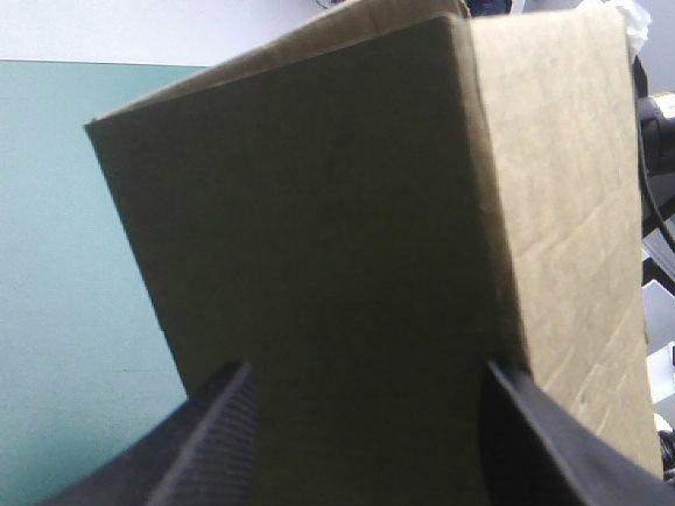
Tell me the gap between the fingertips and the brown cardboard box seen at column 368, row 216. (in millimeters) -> My estimate: 39 mm.
